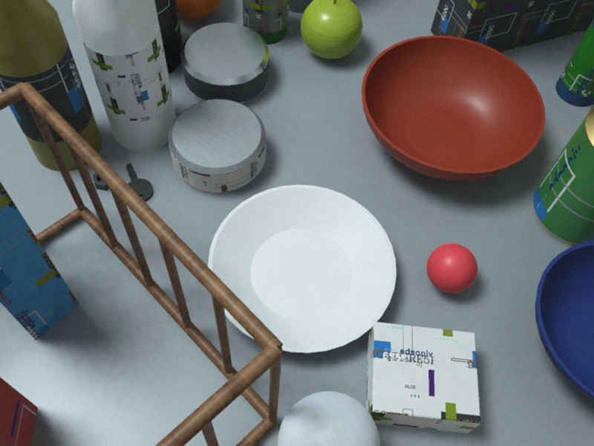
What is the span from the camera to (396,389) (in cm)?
40.9

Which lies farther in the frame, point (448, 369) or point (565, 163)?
point (565, 163)

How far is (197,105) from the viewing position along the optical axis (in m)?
0.531

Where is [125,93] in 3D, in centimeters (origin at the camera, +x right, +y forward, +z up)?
(-13.9, 48.1, 10.5)

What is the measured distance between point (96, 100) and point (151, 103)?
10.5 centimetres

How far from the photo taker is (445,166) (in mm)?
548

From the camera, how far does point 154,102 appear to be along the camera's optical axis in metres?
0.501

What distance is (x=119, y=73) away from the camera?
46.3 cm

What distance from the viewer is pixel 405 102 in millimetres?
584

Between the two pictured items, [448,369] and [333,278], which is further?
[333,278]

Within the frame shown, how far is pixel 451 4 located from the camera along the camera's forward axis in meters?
0.599

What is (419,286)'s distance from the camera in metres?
0.487

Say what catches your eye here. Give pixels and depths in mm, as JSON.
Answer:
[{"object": "key", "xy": [139, 184], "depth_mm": 522}, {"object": "bowl", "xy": [452, 107], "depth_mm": 587}, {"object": "box", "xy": [422, 377], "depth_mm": 415}, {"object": "can", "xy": [217, 145], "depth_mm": 509}]

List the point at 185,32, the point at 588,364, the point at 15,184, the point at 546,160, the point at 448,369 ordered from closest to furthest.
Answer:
the point at 448,369 → the point at 588,364 → the point at 15,184 → the point at 546,160 → the point at 185,32

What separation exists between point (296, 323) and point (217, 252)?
8.4 centimetres

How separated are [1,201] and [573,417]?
415 mm

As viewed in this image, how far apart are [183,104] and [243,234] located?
166 mm

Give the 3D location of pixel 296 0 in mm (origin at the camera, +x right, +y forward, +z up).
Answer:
(0, 642, 241)
